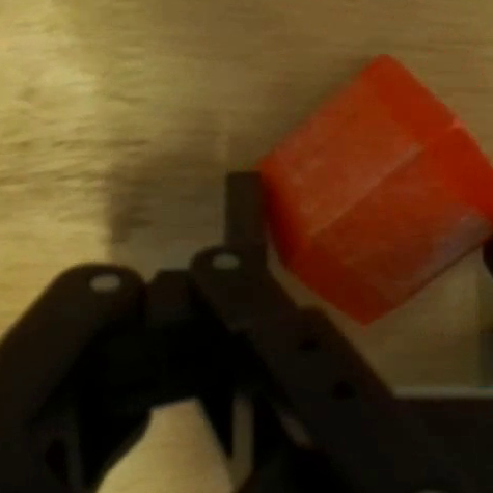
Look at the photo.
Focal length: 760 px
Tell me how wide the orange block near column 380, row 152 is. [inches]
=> 1.7 inches.
